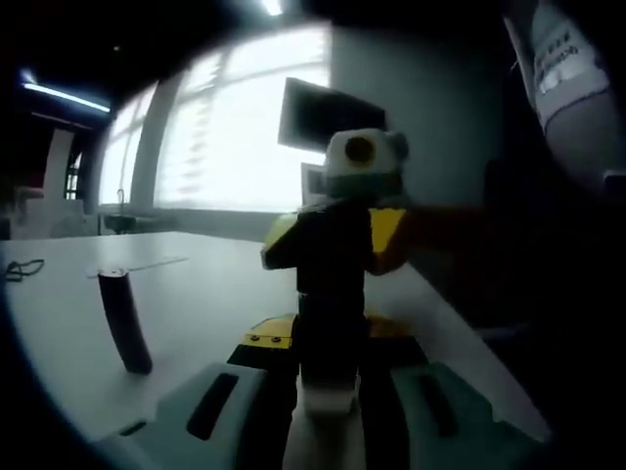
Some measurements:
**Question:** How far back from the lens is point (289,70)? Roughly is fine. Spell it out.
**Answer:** Four feet

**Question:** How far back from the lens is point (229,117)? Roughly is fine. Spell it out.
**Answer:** Five feet

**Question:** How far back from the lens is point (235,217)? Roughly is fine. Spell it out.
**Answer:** Five feet

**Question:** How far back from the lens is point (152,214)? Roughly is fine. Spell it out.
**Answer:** Five feet

